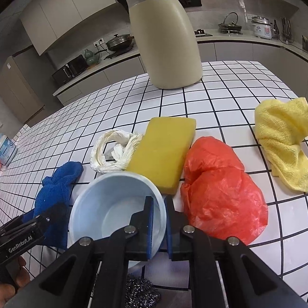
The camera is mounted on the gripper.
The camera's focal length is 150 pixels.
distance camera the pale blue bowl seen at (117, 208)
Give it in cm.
13.6 cm
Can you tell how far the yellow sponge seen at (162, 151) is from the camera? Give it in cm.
15.9 cm
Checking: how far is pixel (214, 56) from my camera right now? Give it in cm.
113.4 cm
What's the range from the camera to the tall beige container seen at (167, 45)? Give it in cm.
21.3 cm
